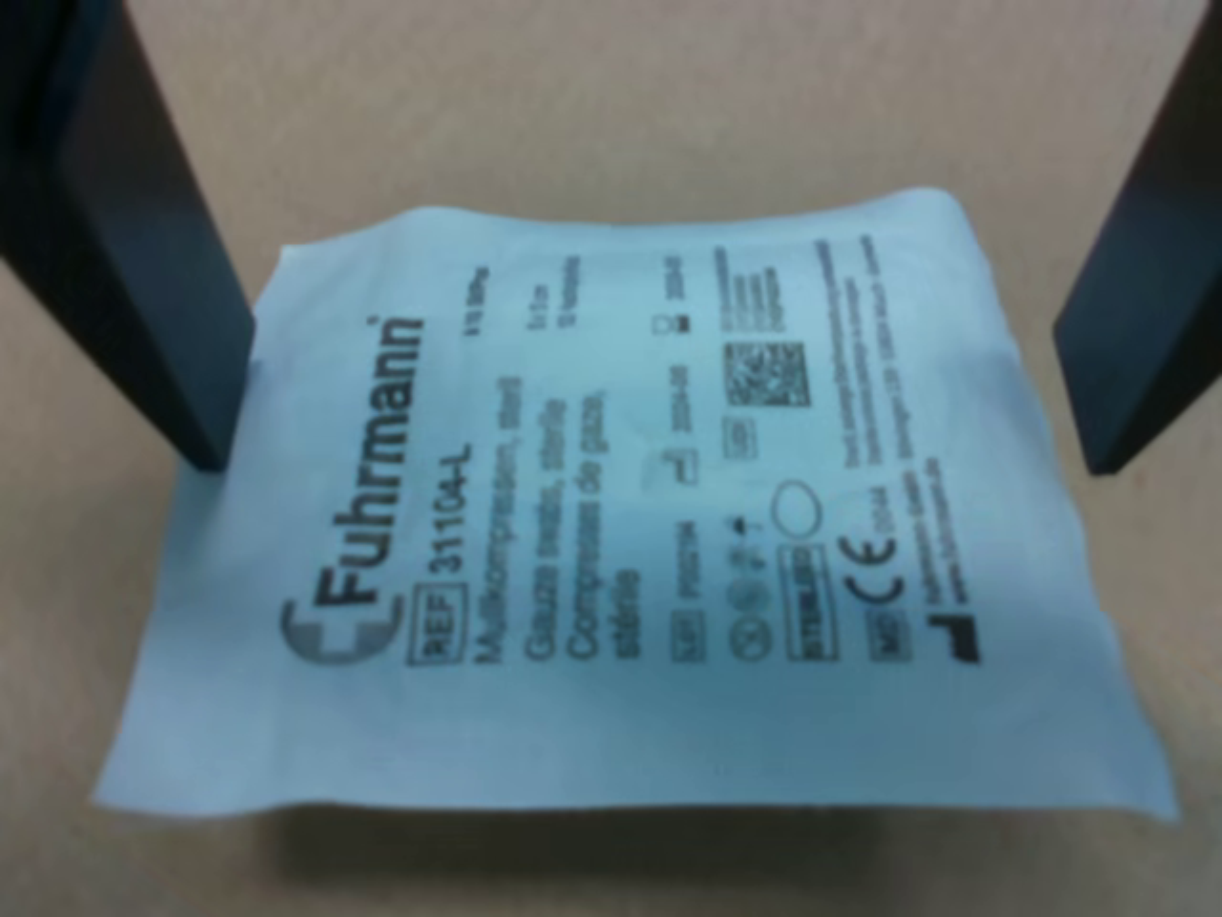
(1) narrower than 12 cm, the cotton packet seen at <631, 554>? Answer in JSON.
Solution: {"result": true}
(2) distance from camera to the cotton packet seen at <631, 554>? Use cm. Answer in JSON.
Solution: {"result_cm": 10.2}
